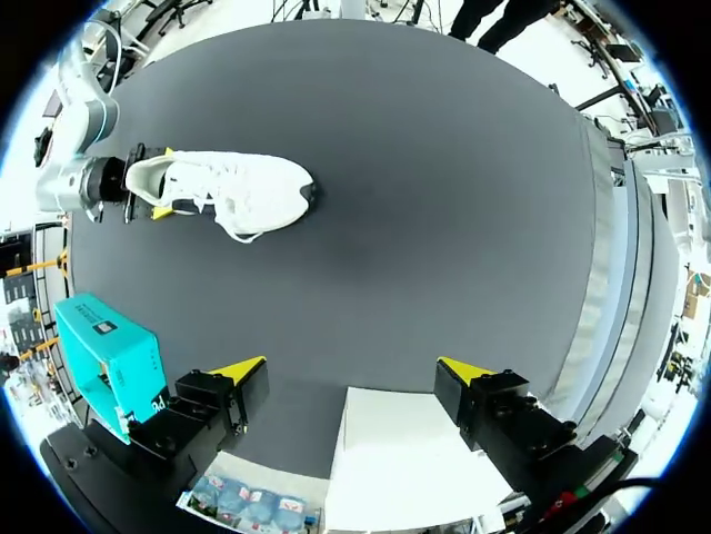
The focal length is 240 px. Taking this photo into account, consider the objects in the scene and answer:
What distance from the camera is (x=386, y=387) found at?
34.5 centimetres

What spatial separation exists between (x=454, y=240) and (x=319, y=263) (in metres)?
0.195

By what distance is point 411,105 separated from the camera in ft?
0.935

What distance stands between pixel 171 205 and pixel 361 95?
318 mm

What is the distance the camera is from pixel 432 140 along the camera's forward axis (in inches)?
11.53

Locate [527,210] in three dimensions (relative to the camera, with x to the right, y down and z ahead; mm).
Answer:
(289, -103, 302)

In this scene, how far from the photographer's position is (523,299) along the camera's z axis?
32.1 cm

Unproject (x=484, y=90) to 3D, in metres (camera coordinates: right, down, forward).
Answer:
(0.235, -0.325, 0.273)

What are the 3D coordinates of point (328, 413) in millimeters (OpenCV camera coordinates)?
(-43, 243, 355)

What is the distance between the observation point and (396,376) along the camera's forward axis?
342mm

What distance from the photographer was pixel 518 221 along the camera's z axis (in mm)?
305

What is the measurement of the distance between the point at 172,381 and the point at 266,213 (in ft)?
1.448

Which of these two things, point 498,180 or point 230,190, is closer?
point 230,190

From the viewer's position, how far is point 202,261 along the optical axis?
32.5 centimetres

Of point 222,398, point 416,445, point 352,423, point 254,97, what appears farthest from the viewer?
point 254,97

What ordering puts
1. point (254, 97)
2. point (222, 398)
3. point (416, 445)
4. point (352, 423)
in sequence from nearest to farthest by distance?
point (222, 398)
point (416, 445)
point (352, 423)
point (254, 97)

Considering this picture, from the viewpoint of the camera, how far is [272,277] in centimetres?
32.5

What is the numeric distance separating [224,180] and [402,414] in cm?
38.2

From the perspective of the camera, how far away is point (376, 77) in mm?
278

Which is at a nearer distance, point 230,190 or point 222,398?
point 222,398

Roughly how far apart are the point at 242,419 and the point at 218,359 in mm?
351

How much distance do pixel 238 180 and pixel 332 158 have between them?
13.5 centimetres
